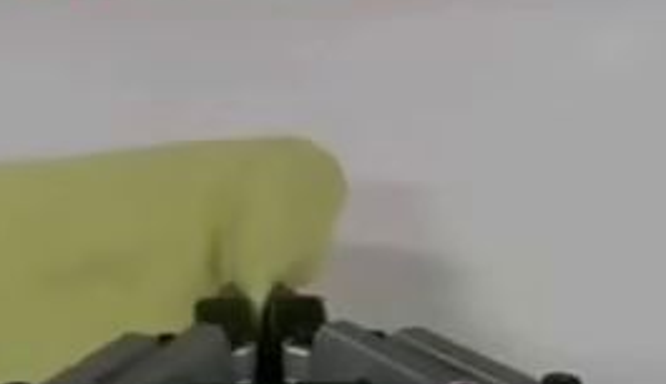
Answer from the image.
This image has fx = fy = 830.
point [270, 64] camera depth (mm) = 426
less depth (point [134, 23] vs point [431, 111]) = point [431, 111]
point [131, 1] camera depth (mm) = 495
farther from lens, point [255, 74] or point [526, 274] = point [255, 74]
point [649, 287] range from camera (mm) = 290
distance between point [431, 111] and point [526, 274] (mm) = 114
